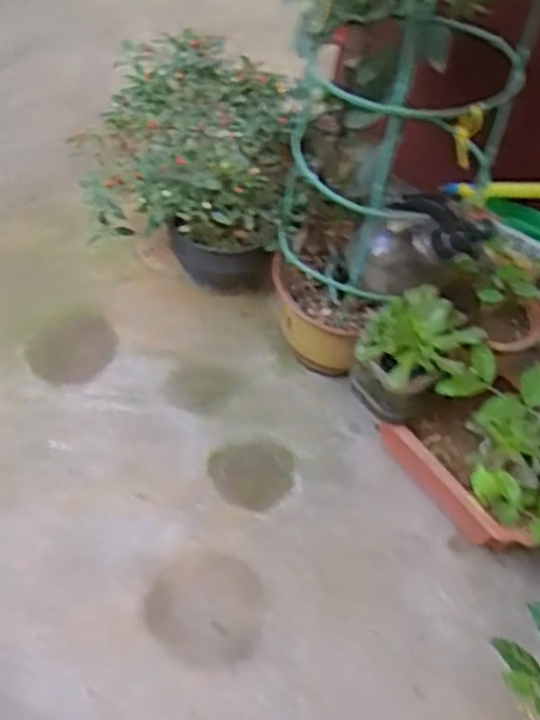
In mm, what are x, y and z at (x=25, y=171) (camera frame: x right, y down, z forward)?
(-577, -444, 1740)

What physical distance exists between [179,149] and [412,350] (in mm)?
541

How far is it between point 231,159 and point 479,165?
0.402 m

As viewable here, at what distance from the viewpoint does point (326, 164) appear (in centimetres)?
119.1

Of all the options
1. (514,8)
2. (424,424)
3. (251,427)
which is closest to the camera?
(514,8)

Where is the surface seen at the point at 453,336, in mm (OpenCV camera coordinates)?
(272, -36, 1178)

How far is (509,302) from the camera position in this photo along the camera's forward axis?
50.65 inches

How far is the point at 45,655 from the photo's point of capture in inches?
43.70

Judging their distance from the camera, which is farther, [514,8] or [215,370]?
[215,370]

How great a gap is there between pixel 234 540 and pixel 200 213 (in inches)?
21.12

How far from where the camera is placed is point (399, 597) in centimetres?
124.2

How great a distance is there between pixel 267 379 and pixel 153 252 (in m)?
0.372

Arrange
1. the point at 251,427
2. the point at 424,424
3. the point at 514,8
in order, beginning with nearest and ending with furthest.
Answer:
the point at 514,8 → the point at 424,424 → the point at 251,427

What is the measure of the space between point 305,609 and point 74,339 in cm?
66.1

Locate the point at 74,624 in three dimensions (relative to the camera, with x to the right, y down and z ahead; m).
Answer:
(-0.297, 0.399, 1.142)

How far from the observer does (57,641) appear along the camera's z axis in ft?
3.690

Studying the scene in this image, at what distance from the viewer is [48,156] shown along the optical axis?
5.830ft

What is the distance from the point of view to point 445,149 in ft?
3.883

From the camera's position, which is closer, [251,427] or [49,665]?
[49,665]

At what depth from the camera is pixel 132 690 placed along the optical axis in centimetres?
109.6

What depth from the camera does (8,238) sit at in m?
1.600

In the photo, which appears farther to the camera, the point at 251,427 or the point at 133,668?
the point at 251,427

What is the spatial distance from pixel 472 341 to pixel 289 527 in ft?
1.380
